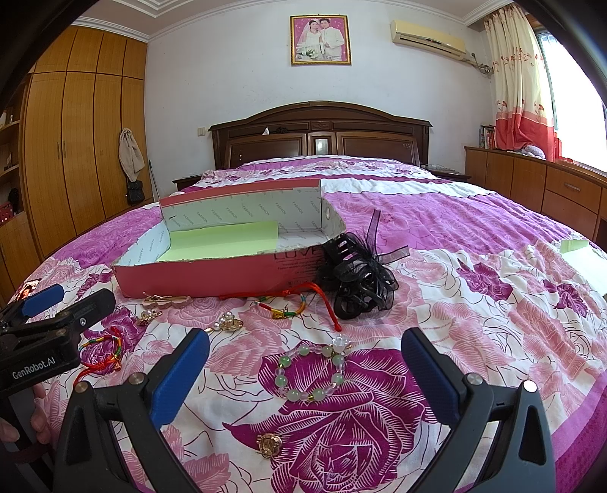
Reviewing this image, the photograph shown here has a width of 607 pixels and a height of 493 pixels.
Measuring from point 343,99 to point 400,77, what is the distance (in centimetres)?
64.2

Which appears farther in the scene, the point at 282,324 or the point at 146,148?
the point at 146,148

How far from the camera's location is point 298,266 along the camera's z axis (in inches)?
8.55

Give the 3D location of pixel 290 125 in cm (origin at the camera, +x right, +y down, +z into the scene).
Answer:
(-12.9, -123.7, 182.1)

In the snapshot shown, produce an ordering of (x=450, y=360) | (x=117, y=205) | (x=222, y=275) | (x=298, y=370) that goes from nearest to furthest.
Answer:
1. (x=450, y=360)
2. (x=298, y=370)
3. (x=222, y=275)
4. (x=117, y=205)

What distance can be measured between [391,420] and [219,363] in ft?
0.40

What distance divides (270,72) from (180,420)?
7.882 feet

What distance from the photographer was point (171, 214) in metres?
0.35

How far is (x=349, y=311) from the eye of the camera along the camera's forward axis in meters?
0.19

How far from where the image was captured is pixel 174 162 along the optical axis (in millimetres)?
2025

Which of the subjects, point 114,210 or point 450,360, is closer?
point 450,360

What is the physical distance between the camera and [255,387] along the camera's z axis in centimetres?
12.9

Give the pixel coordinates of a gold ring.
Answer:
(269, 444)

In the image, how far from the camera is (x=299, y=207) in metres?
0.35

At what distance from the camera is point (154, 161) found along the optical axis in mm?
2008

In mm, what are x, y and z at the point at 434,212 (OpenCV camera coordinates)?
(282, -111, 440)

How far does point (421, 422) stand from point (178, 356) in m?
0.12

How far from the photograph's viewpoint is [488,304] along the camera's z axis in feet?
0.59

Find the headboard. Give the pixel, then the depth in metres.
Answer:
[320,132], 1.806 metres
